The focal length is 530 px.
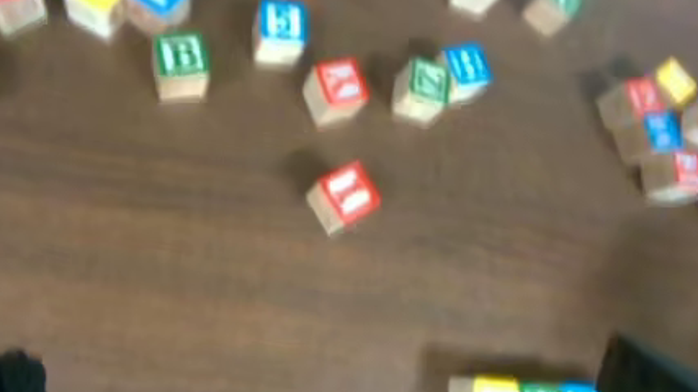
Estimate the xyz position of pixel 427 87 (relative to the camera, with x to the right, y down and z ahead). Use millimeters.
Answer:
(53, -75, 371)

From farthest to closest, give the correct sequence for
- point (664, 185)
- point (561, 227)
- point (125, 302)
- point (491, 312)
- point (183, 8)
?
point (664, 185)
point (561, 227)
point (491, 312)
point (183, 8)
point (125, 302)

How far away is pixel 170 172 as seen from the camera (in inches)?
12.66

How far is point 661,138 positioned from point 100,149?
0.411 meters

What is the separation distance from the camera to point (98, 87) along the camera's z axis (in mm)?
322

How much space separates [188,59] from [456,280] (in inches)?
8.88

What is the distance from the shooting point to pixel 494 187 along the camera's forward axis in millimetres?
402

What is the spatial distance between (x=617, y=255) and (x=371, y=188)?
21.4cm

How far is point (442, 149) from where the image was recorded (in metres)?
0.396

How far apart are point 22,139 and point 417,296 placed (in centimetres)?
26.3

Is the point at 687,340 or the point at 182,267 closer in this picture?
the point at 182,267

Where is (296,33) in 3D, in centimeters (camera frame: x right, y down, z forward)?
(-3.5, -10.8, 34.8)

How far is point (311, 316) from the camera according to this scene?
1.067ft

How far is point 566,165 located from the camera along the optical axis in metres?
0.431

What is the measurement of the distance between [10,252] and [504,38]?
396 mm

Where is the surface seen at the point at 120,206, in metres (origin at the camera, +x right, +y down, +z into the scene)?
(-0.136, 0.006, 0.305)

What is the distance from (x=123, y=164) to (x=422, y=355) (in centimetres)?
22.1

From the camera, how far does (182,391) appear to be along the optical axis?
28.7 centimetres

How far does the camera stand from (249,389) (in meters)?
0.300

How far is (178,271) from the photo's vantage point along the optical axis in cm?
30.6

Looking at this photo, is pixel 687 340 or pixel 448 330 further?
pixel 687 340

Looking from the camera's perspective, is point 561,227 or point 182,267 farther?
point 561,227

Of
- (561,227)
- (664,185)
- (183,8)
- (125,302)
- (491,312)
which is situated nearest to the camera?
(125,302)
